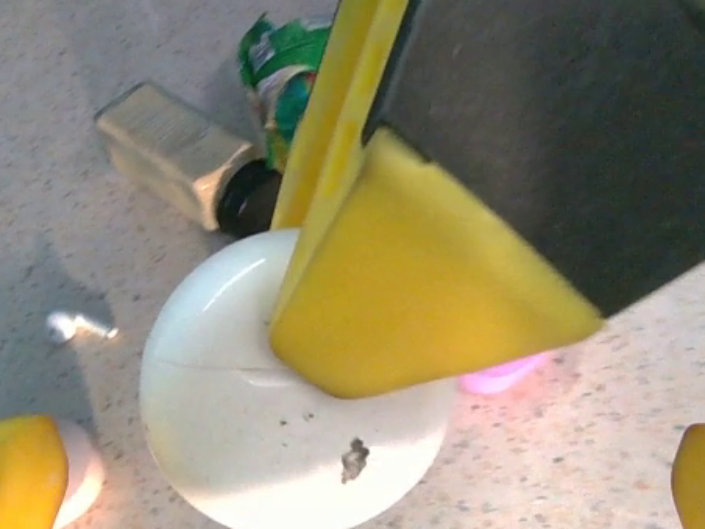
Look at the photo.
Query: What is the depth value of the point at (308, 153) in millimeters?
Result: 104
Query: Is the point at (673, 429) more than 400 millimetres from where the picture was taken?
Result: no
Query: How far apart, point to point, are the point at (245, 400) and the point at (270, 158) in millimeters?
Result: 242
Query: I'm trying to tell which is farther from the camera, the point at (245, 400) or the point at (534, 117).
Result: point at (245, 400)
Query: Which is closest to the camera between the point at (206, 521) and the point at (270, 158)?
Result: point at (206, 521)
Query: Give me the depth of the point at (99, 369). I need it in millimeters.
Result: 286
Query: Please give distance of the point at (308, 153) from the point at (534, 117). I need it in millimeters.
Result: 51
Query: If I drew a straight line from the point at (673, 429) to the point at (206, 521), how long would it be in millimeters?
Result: 203
